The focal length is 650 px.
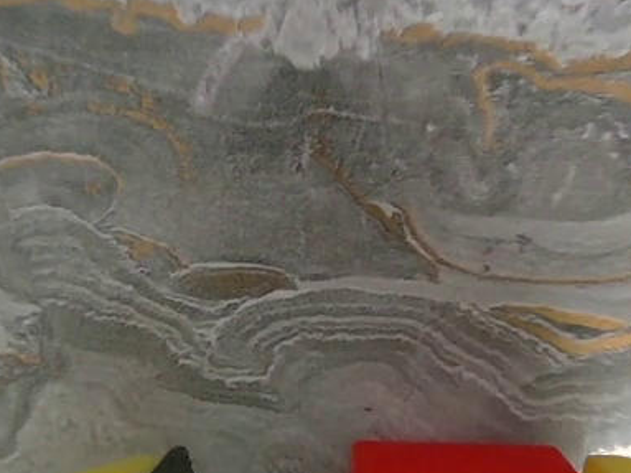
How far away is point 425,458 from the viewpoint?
0.298 feet

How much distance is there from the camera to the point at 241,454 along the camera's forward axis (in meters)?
0.10

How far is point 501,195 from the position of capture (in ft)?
0.31

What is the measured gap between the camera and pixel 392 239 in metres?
0.10

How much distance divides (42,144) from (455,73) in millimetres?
58

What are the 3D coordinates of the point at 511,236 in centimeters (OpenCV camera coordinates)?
(2.9, 0.0, 9.5)

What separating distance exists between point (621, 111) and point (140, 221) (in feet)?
0.24

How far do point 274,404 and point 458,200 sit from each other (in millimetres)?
41

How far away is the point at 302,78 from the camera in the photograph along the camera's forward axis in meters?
0.09

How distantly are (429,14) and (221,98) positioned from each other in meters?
0.03

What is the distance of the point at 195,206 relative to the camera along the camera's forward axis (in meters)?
0.09

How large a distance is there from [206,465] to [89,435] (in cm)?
1.8

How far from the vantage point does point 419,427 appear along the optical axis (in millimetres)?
99

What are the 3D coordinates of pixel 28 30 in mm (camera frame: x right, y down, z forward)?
(-38, -27, 90)

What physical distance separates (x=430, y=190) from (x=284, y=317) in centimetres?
2.8

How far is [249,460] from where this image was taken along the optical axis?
99 mm

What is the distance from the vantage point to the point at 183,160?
0.09 meters

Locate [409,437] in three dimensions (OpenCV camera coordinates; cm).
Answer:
(1.5, 3.1, 9.9)
